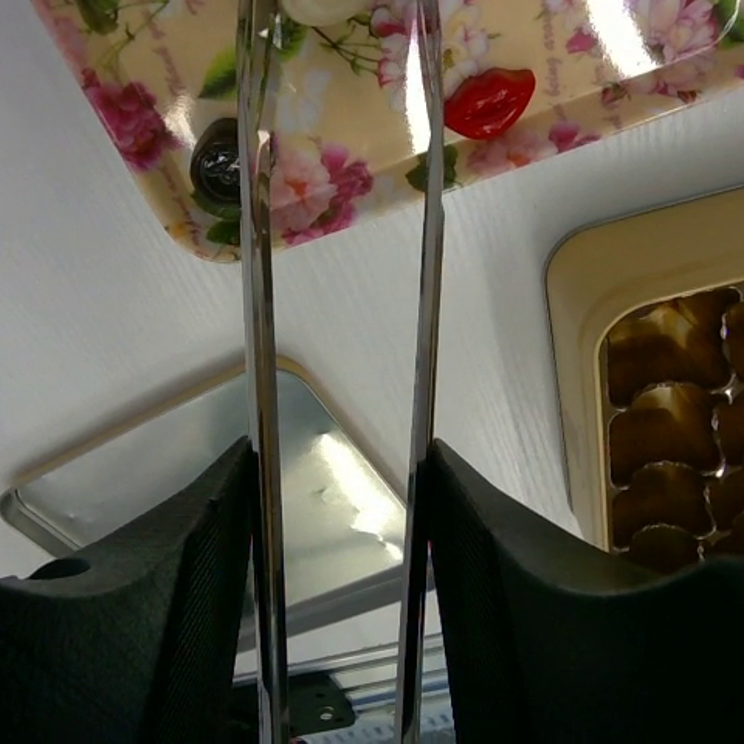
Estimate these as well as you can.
With the gripper as reference, the floral tray at x=616, y=62 sits to the right.
In the gripper's forward direction, the gap from the tips to the floral tray at x=616, y=62 measures 12.3 cm.
